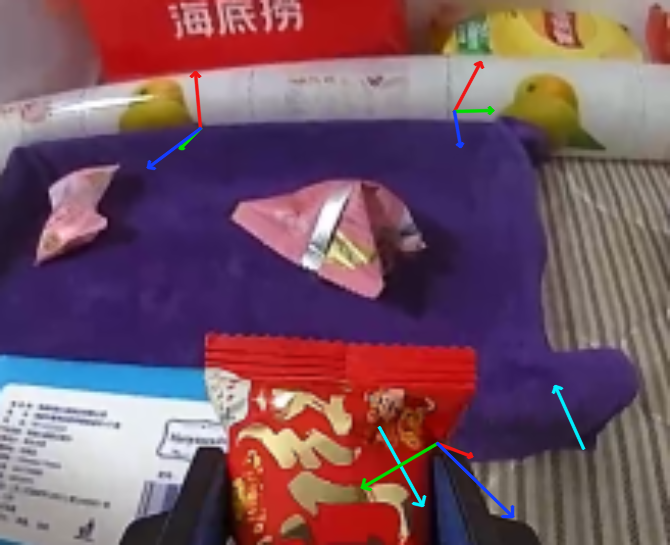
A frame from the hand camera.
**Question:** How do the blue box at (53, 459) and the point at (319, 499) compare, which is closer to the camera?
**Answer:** Going with the point at (319, 499).

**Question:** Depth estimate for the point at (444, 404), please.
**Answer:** Close to 117 millimeters.

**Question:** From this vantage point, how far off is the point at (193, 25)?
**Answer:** Around 413 millimeters.

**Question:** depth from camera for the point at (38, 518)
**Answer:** The point at (38, 518) sits about 186 millimeters away.

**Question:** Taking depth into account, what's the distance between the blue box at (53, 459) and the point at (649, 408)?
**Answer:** Close to 254 millimeters.

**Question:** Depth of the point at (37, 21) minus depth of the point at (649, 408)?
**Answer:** 153 millimeters, approximately.

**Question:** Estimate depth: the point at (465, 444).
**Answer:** It's about 241 millimeters away.

